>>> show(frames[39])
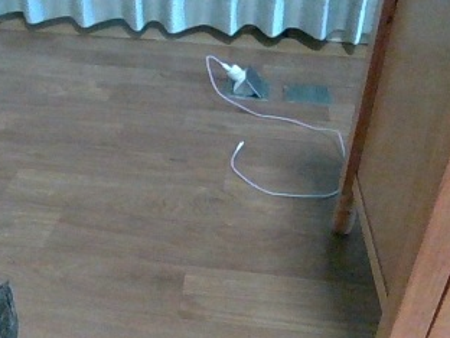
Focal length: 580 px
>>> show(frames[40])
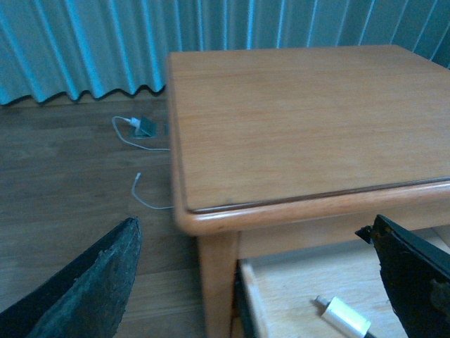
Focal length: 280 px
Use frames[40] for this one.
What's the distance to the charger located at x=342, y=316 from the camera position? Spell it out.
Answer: thirty-four centimetres
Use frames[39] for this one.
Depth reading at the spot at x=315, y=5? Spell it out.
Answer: one hundred seventy-six centimetres
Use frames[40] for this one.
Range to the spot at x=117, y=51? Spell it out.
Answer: one hundred thirty-three centimetres
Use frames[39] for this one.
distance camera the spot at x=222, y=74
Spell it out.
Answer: one hundred fifty-nine centimetres
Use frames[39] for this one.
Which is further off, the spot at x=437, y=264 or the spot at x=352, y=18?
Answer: the spot at x=352, y=18
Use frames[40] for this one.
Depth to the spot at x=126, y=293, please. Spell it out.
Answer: nine centimetres
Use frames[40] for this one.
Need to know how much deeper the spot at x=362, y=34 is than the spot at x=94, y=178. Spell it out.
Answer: forty-four centimetres
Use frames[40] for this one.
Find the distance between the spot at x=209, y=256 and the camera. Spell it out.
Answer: twenty-nine centimetres
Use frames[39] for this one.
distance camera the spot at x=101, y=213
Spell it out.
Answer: one hundred two centimetres
